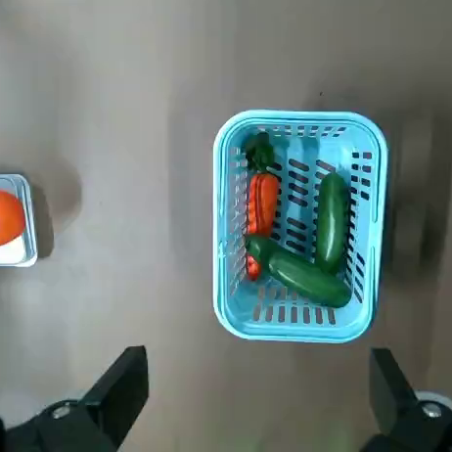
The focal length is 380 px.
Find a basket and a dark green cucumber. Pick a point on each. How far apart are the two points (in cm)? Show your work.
Basket: at (316, 144), depth ≈ 57.2 cm
Dark green cucumber: at (288, 268), depth ≈ 52.5 cm
Offset across the image ≈ 18.6 cm
Depth offset = 57.2 - 52.5 = 4.7 cm
Distance = sqrt(offset across the image^2 + depth offset^2) = sqrt(18.6^2 + 4.7^2) = 19.2 cm
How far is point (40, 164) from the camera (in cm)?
59.3
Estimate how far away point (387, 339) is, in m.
0.623
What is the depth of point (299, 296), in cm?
55.6
